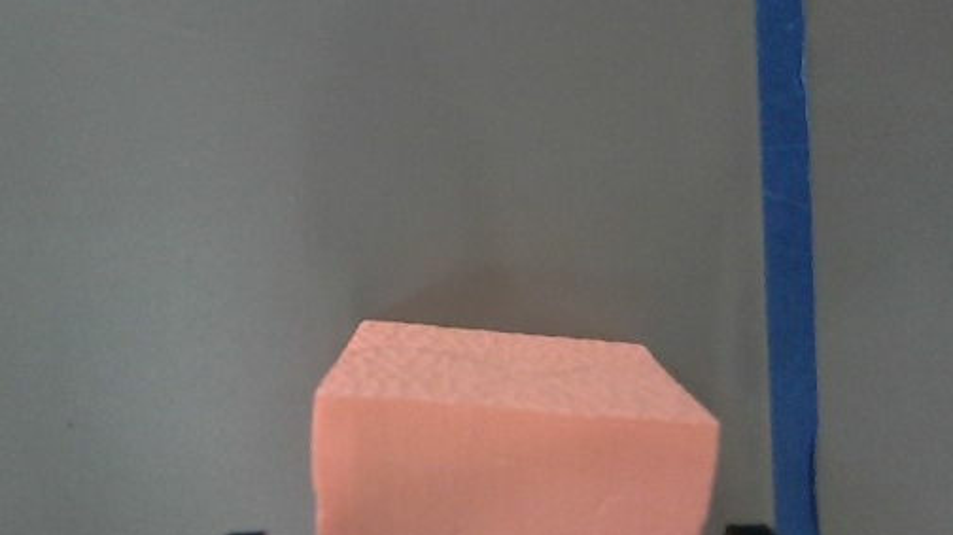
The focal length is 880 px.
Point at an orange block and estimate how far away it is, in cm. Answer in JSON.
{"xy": [513, 483], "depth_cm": 12.7}
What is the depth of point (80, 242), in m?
0.19
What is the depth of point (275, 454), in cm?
19.0
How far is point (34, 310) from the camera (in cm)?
19.0
